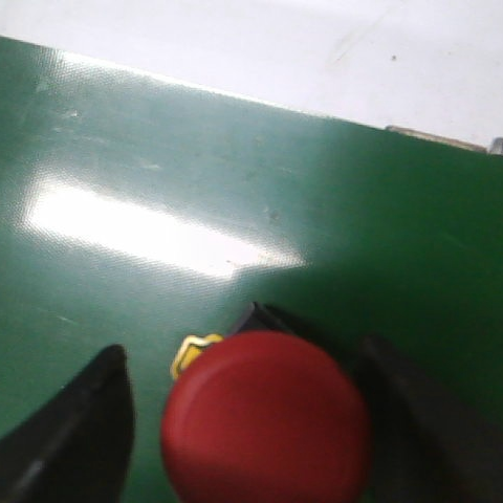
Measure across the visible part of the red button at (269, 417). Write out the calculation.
True size ~ 3.7 cm
Edges: (163, 417), (368, 417)
Apparent size = 368 - 163 = 205 px
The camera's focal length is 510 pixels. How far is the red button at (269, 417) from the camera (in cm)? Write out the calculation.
Distance = focal length * true size / apparent size = 510 * 3.7 / 205 = 9.2 cm
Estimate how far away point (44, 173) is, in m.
0.173
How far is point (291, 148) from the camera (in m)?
0.164
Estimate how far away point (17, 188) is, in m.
0.174
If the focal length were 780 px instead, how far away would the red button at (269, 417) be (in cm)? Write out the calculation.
Distance = focal length * true size / apparent size = 780 * 3.7 / 205 = 14.1 cm
